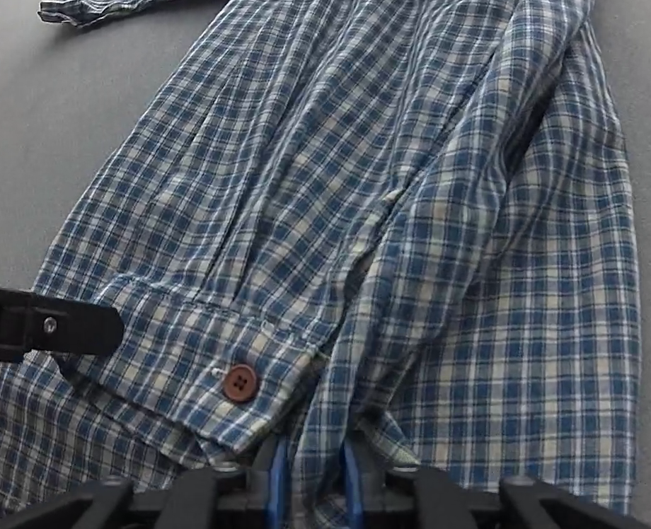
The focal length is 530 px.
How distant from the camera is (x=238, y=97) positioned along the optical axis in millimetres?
261

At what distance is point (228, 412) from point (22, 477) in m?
0.091

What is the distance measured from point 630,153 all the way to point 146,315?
223 mm

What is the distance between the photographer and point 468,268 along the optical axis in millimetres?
180

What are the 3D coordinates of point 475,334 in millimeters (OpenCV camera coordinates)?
(54, 25, 183)

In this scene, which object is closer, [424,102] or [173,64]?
[424,102]

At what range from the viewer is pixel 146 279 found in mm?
215

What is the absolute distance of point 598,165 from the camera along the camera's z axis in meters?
0.201

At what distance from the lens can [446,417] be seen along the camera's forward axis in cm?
16.1

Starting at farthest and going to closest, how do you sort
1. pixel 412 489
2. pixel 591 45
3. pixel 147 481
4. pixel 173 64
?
pixel 173 64 → pixel 591 45 → pixel 147 481 → pixel 412 489

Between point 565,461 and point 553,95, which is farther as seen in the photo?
point 553,95

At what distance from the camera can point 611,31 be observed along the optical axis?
0.263 meters

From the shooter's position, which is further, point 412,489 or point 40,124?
point 40,124

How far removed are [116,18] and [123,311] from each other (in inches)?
13.63

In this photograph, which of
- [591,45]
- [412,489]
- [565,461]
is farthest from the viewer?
[591,45]

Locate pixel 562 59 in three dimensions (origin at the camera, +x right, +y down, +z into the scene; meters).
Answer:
(0.106, -0.094, 0.208)

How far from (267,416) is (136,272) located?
10.5cm

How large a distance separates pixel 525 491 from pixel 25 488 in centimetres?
17.6

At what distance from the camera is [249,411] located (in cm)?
16.1

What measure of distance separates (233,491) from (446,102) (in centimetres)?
17.6

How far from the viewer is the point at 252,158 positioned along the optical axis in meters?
0.230

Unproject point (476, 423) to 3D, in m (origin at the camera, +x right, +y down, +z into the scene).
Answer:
(0.048, 0.050, 0.157)

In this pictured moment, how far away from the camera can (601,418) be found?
14.9 cm
